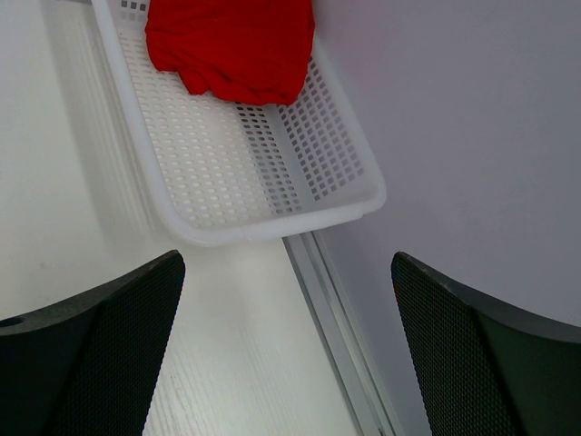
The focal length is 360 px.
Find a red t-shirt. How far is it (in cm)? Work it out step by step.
Location: (231, 46)
Endpoints: (148, 52), (310, 52)
Size in pixels = 310 - 148 = 162 px
Real size: about 19.3 cm
Depth = focal length * real size / size in pixels = 360 * 19.3 / 162 = 42.9 cm
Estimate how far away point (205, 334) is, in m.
0.335
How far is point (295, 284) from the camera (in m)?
0.407
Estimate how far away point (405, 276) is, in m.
0.136
